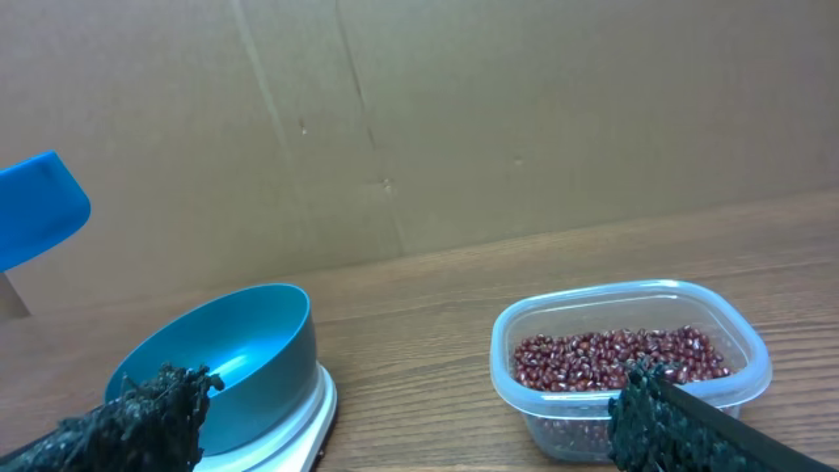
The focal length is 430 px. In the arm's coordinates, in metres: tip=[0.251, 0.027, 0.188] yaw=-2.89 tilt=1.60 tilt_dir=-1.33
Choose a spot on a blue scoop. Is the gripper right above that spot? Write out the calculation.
Blue scoop: at (45, 203)
Going straight down, the gripper lands: below the image
Offset right in the image ≈ -0.224 m
Offset up in the image ≈ 0.170 m
Image right, in the arm's axes = (cos(yaw), sin(yaw)) = (cos(-2.89), sin(-2.89)) = (-0.969, -0.249)
Image up, in the arm's axes = (-sin(yaw), cos(yaw)) = (0.249, -0.969)
Move = offset right * image right + offset up * image up = -0.224 * (-0.969, -0.249) + 0.170 * (0.249, -0.969) = (0.259, -0.109) m
Target = tip + move = (0.251, 0.027) + (0.259, -0.109) = (0.510, -0.082) m
Distance to move = sqrt(0.259^2 + (-0.109)^2) = 0.281 m
Lined up (within 0.02 m)? 0.281 >= 0.02, so no
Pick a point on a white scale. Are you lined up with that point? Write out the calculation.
White scale: at (286, 450)
Going straight down, the gripper lands: below the image
Offset right in the image ≈ -0.147 m
Offset up in the image ≈ 0.162 m
Image right, in the arm's axes = (cos(yaw), sin(yaw)) = (cos(-2.89), sin(-2.89)) = (-0.969, -0.249)
Image up, in the arm's axes = (-sin(yaw), cos(yaw)) = (0.249, -0.969)
Move = offset right * image right + offset up * image up = -0.147 * (-0.969, -0.249) + 0.162 * (0.249, -0.969) = (0.183, -0.120) m
Target = tip + move = (0.251, 0.027) + (0.183, -0.120) = (0.434, -0.093) m
Distance to move = sqrt(0.183^2 + (-0.120)^2) = 0.219 m
Lined up (within 0.02 m)? 0.219 >= 0.02, so no
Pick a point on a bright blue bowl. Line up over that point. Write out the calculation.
Bright blue bowl: at (245, 334)
Going straight down, the gripper lands: below the image
Offset right in the image ≈ -0.213 m
Offset up in the image ≈ 0.281 m
Image right, in the arm's axes = (cos(yaw), sin(yaw)) = (cos(-2.89), sin(-2.89)) = (-0.969, -0.249)
Image up, in the arm's axes = (-sin(yaw), cos(yaw)) = (0.249, -0.969)
Move = offset right * image right + offset up * image up = -0.213 * (-0.969, -0.249) + 0.281 * (0.249, -0.969) = (0.276, -0.219) m
Target = tip + move = (0.251, 0.027) + (0.276, -0.219) = (0.527, -0.192) m
Distance to move = sqrt(0.276^2 + (-0.219)^2) = 0.352 m
Lined up to begin with (within 0.02 m)? 0.352 >= 0.02, so no
